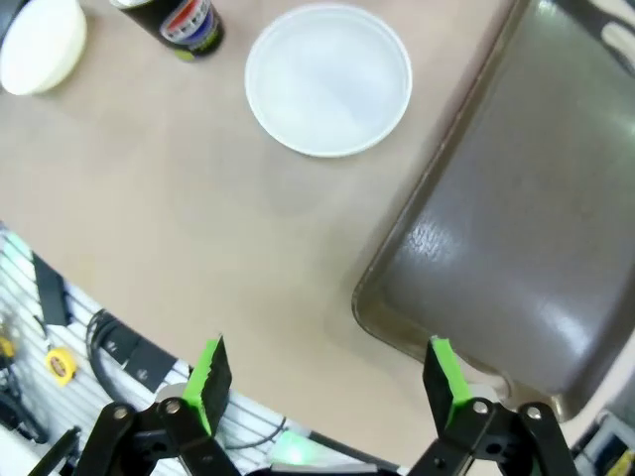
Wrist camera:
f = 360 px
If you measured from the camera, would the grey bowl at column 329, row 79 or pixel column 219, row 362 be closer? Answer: Pixel column 219, row 362
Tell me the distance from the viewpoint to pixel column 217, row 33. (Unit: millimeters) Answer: 248 mm
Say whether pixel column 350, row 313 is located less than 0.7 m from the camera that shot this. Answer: Yes
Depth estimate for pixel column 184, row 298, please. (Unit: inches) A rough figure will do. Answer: 12 in
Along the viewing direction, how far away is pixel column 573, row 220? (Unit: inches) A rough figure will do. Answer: 11 in
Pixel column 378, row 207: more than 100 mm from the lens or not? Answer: Yes
